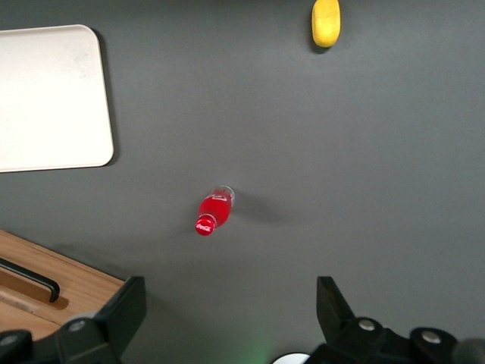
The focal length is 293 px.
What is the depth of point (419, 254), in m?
0.61
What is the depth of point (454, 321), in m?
0.64
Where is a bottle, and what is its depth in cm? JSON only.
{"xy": [213, 211], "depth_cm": 46.5}
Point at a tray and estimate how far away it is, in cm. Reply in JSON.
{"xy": [49, 99], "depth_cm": 57.6}
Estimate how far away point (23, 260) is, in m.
0.58
